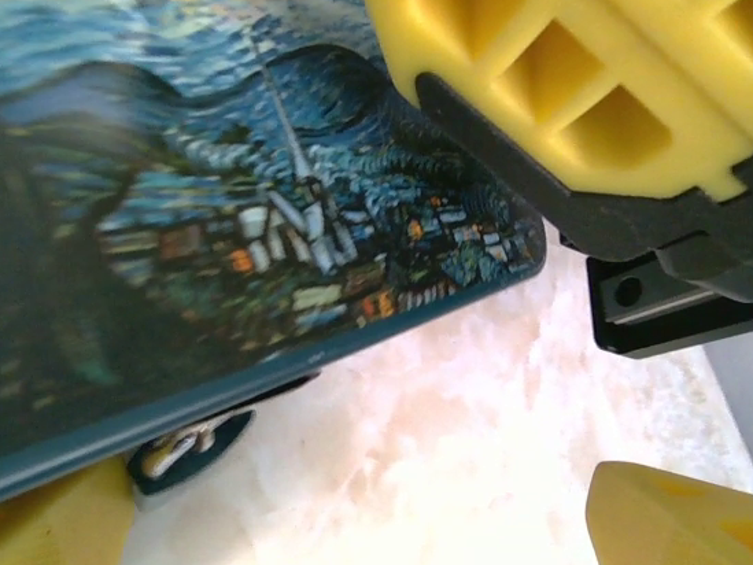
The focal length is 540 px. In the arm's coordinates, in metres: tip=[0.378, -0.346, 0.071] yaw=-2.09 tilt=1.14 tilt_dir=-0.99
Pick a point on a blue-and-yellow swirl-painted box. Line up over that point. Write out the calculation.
Blue-and-yellow swirl-painted box: at (199, 188)
Spot straight below the gripper: (202, 507)
Error right in the image ≈ -0.048 m
Error up in the image ≈ 0.027 m
Image right, in the arm's axes = (cos(yaw), sin(yaw)) = (cos(-2.09), sin(-2.09)) = (-0.496, -0.868)
Image up, in the arm's axes = (-sin(yaw), cos(yaw)) = (0.868, -0.496)
Move = error right × image right + error up × image up = -0.048 × (-0.496, -0.868) + 0.027 × (0.868, -0.496) = (0.047, 0.028) m
New position = tip + move = (0.378, -0.346) + (0.047, 0.028) = (0.425, -0.318) m
Length of the move = √(0.047² + 0.028²) = 0.055 m
Lined up before moving (within 0.02 m)? 0.055 ≥ 0.02, so no
